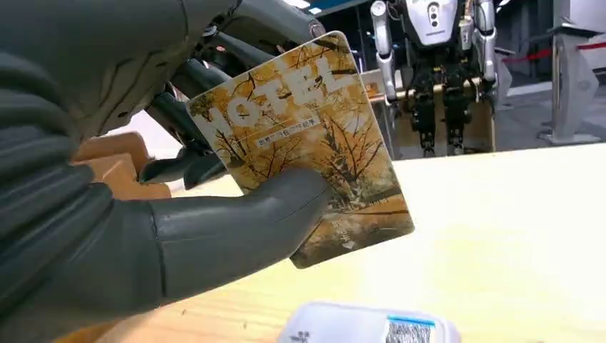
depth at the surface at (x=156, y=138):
63.4 centimetres
